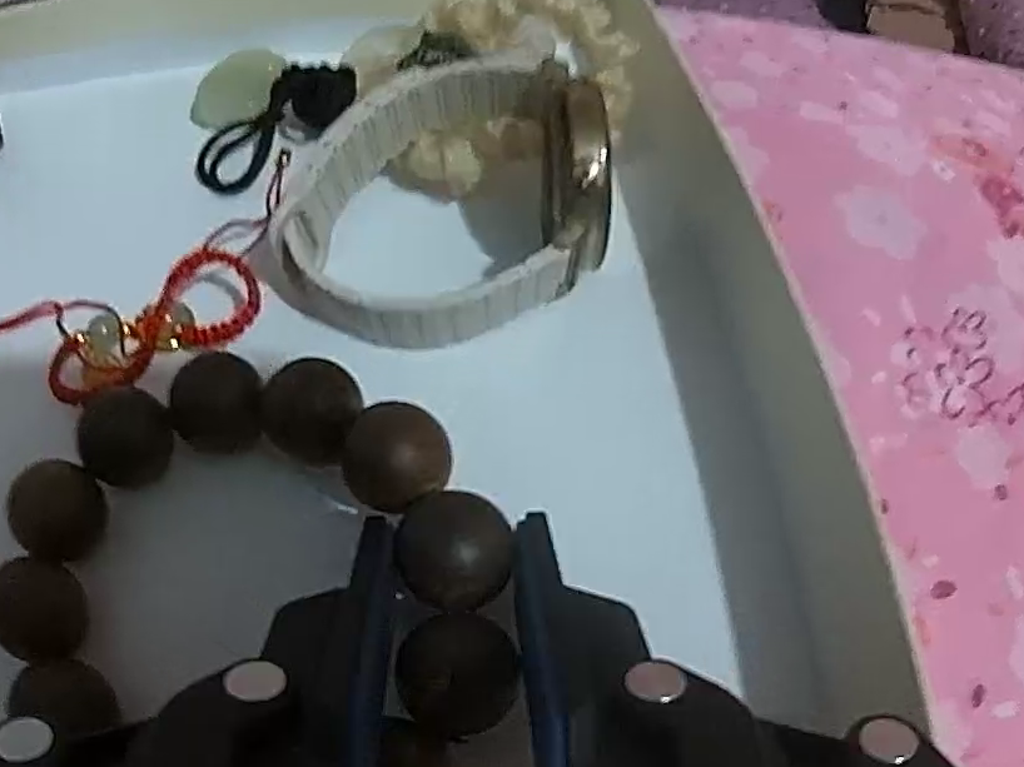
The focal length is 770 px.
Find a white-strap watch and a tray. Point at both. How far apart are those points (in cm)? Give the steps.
White-strap watch: pixel (465, 91), depth ≈ 17.4 cm
Tray: pixel (660, 408), depth ≈ 15.5 cm
Offset in the image plane ≈ 8.2 cm
Depth offset = 17.4 − 15.5 = 1.9 cm
Total distance = √(offset in the image plane² + depth offset²) = √(8.2² + 1.9²) = 8.4 cm
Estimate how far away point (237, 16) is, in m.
0.227
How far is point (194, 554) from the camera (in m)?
0.135
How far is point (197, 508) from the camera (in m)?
0.141
